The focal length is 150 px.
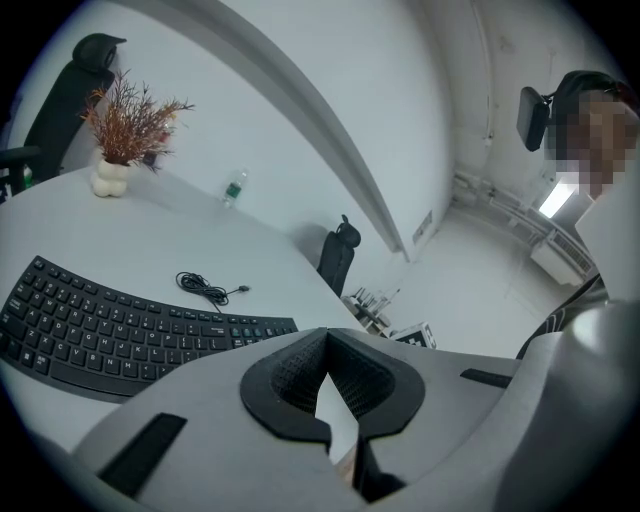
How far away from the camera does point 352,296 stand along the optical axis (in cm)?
230.7

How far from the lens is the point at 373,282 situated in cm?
249.1

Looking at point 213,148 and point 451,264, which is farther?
point 451,264

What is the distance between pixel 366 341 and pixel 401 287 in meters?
2.954

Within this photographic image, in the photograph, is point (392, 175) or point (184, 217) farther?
point (392, 175)

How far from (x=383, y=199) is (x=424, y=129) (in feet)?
2.667

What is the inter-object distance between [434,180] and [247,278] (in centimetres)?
225.3

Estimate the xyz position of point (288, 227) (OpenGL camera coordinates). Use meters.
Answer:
(-0.245, 0.200, -1.037)

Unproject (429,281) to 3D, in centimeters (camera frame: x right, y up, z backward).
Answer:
(189.6, -45.9, -236.1)

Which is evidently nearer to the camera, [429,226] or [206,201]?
[206,201]

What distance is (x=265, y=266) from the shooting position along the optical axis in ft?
1.542

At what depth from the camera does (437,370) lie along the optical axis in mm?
47

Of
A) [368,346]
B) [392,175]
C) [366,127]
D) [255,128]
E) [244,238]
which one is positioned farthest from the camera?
[392,175]

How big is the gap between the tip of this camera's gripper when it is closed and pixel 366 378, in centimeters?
4.9

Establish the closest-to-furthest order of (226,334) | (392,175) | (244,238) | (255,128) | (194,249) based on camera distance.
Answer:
(226,334)
(194,249)
(244,238)
(255,128)
(392,175)

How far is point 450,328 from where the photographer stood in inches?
74.45

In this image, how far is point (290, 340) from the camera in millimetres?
84

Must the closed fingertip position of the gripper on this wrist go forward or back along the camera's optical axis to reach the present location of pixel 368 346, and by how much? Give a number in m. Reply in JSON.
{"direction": "back", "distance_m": 0.028}

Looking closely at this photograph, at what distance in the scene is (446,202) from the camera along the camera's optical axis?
221.7 cm

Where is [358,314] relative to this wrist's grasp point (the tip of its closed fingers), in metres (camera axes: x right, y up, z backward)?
(0.285, -0.436, -1.085)

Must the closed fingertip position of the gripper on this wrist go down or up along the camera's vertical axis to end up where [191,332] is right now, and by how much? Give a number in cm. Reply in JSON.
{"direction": "down", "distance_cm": 4.3}

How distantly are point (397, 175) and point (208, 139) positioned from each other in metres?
1.334

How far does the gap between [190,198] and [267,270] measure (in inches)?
17.40

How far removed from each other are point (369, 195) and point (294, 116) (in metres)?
0.891

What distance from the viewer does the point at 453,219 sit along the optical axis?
94.40 inches

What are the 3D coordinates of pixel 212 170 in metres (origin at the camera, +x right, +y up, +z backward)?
(-0.549, 0.425, -0.591)

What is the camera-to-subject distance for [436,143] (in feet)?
3.866
